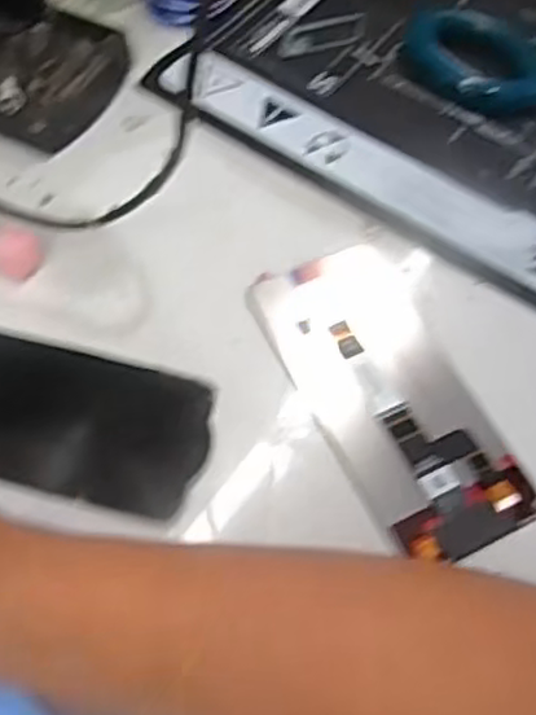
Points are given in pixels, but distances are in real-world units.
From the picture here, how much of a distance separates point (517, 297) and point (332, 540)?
163 mm

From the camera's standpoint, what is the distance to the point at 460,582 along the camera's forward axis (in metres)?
0.29

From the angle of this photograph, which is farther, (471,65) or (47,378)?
(471,65)

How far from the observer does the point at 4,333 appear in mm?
422

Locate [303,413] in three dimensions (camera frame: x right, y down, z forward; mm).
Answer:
(16, 26, 404)

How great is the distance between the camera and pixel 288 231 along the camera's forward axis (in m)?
0.46

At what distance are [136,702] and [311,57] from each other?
0.40 meters

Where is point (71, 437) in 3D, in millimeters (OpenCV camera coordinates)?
(-91, 36, 399)

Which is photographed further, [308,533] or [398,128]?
[398,128]

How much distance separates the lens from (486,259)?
0.45 m

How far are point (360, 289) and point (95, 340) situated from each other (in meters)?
0.14

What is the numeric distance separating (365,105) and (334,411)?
0.679 feet

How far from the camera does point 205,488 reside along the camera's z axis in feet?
1.26

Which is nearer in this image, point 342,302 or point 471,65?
point 342,302

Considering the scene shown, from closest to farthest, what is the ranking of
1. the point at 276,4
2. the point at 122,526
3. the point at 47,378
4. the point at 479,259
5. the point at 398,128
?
1. the point at 122,526
2. the point at 47,378
3. the point at 479,259
4. the point at 398,128
5. the point at 276,4

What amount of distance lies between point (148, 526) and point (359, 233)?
0.628ft

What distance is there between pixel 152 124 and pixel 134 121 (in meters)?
0.01

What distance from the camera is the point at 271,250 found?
454 millimetres

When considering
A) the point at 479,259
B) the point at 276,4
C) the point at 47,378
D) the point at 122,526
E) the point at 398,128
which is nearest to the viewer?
the point at 122,526

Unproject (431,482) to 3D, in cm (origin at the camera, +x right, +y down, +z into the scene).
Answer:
(7.3, 5.5, 39.0)

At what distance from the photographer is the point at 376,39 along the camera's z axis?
0.54m

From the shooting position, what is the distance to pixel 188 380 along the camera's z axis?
412 mm

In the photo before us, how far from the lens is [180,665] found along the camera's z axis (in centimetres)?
26.3
